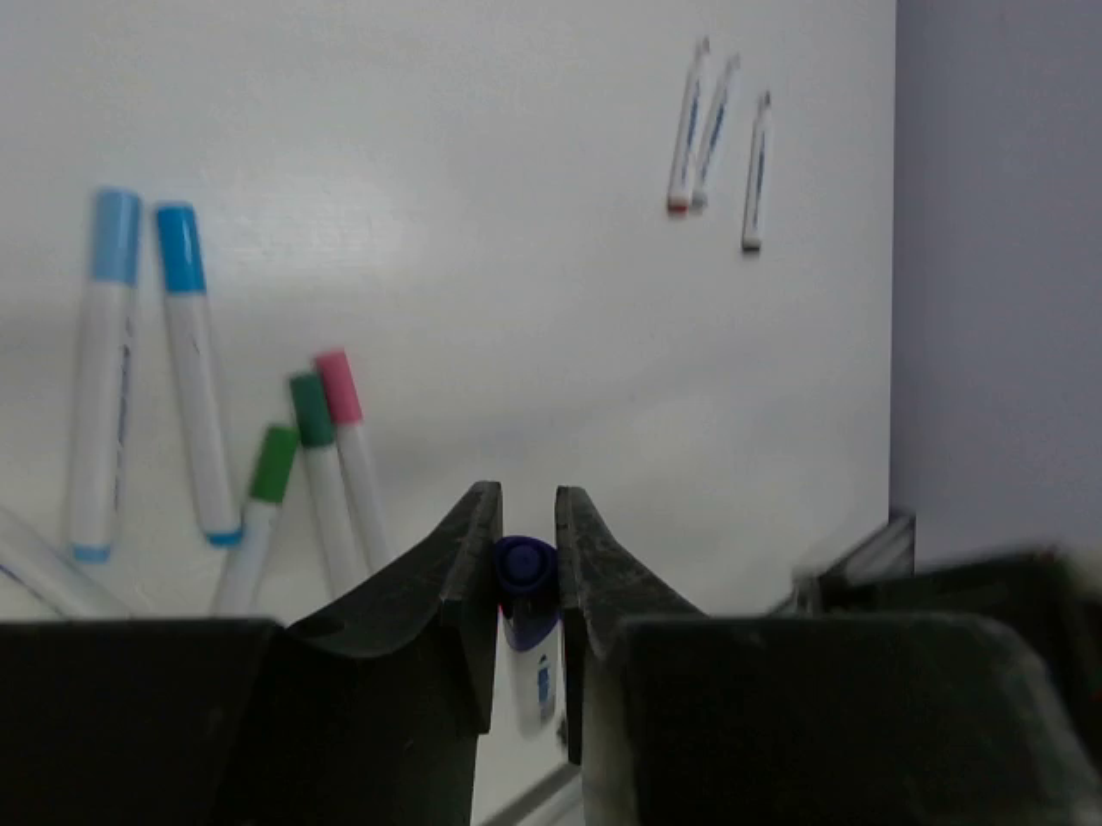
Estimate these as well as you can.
Comparing the pen near column 109, row 296 and the red cap near column 338, row 382, the more distant object is the red cap.
Measured along its longest side, the pen near column 109, row 296 is about 12.2 cm.
